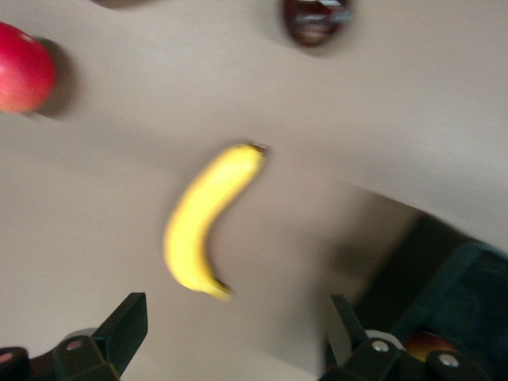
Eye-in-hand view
If the camera turned toward the apple located at column 27, row 67 and badly overshot, from which edge of the view would the apple located at column 27, row 67 leave, right or left?
Answer: right
If a zoomed-in crop is centered on the banana located at column 216, row 186 and I want it on the apple located at column 27, row 67 instead, which way do I slide the crop, left or right?
Answer: left
